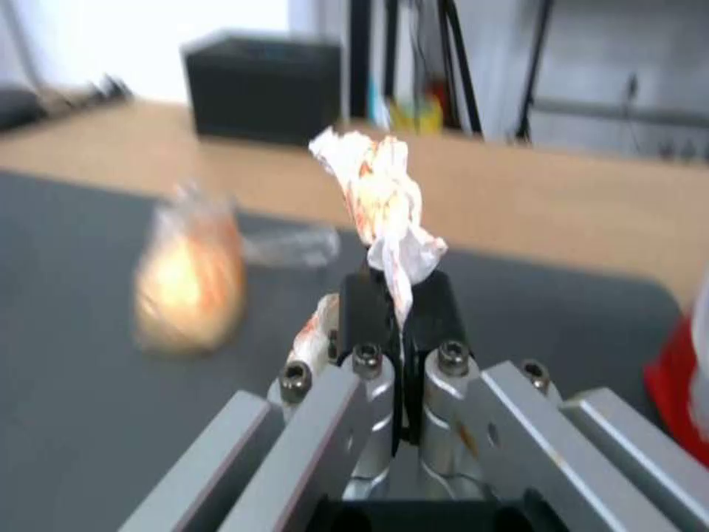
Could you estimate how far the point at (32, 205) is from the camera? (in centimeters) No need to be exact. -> 44 centimeters
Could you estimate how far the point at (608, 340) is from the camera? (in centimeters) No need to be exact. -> 29 centimeters
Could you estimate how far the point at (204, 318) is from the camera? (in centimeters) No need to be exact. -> 25 centimeters
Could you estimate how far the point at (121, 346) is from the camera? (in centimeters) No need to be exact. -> 29 centimeters
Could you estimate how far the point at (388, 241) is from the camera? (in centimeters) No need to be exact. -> 12 centimeters
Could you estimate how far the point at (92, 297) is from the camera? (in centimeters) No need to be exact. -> 33 centimeters
